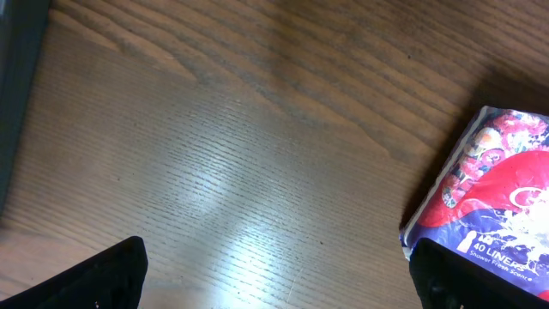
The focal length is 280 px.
Is the gripper to the left of the package at pixel x=481, y=215 in the image? Return a boolean. true
How far forward is the package at pixel x=481, y=215, measured from the fingertips along where the gripper points? I need it in cm. 6.9
